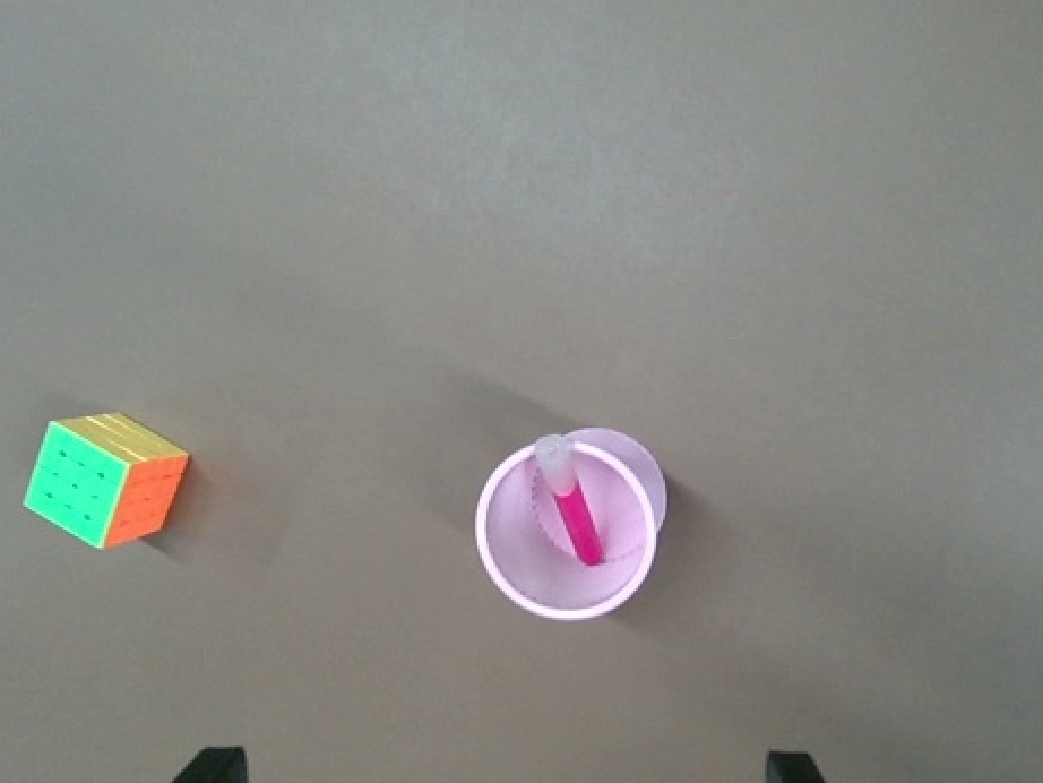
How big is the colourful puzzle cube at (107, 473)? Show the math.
Actual size ≈ 8.3 cm
Opposite edges: (80, 539), (130, 420)
Apparent size = √((130 − 80)² + (539 − 420)²) = 129 px
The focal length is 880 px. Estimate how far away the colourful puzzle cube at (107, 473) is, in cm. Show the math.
Distance = focal length × actual size ÷ apparent size = 880 × 8.3 ÷ 129 = 56.6 cm
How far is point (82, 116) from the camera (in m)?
0.555
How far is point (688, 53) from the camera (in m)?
0.475
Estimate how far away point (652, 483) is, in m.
0.498
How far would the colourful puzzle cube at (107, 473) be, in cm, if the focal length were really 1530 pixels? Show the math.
Distance = focal length × actual size ÷ apparent size = 1530 × 8.3 ÷ 129 = 98.4 cm
